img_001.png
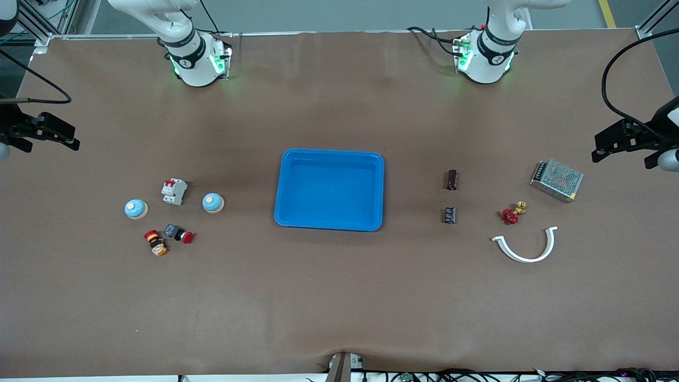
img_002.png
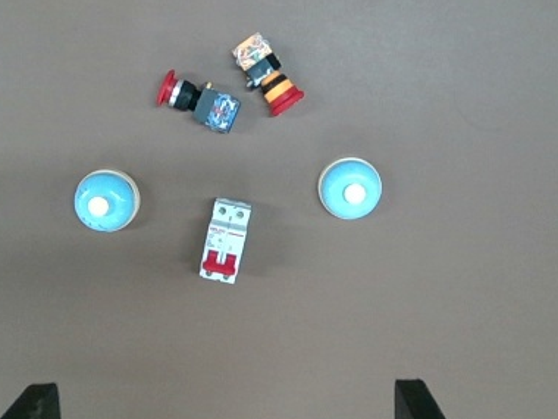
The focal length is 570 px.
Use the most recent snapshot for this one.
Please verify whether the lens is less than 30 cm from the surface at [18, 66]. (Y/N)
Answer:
N
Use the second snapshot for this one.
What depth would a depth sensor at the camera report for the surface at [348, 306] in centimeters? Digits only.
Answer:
61.8
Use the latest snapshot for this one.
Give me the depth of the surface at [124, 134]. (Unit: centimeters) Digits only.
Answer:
57.4
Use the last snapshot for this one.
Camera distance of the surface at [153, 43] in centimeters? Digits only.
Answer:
55.8
